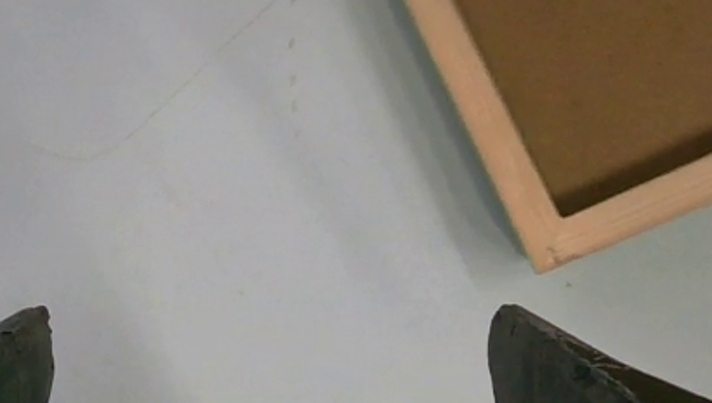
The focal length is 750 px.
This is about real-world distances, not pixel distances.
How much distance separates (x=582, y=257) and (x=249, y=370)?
0.140 metres

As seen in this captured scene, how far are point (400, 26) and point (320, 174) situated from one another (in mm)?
67

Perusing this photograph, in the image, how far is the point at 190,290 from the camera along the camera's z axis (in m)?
0.315

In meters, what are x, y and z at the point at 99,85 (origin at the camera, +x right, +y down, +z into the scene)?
(-0.115, -0.052, 0.326)

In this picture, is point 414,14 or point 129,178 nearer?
point 414,14

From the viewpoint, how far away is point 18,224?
330mm

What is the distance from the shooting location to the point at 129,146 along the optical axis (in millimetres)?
322

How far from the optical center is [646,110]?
0.279 m

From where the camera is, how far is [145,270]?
319mm

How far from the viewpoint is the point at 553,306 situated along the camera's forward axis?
0.953ft

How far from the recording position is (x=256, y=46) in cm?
31.4

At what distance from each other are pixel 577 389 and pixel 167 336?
0.239 metres

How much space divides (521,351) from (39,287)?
0.261m

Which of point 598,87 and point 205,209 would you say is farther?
point 205,209

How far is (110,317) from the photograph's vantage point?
12.64 inches

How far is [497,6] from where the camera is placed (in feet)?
0.948

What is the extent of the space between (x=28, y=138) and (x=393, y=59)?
0.554 feet

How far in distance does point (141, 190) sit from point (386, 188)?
0.352ft

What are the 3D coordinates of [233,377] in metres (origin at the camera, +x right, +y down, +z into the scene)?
(-0.052, 0.075, 0.310)

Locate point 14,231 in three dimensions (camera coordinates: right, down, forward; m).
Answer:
(-0.158, 0.014, 0.330)

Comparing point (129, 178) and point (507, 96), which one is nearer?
point (507, 96)
